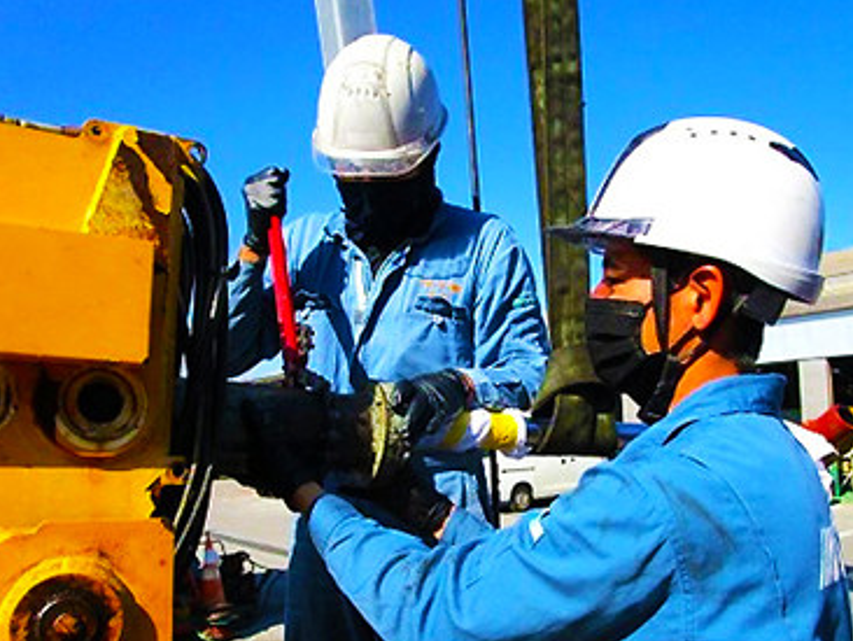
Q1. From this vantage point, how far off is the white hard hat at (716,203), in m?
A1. 1.5 metres.

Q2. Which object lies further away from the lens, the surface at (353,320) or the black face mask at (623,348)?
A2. The surface at (353,320).

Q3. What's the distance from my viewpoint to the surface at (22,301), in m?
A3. 1.2 metres.

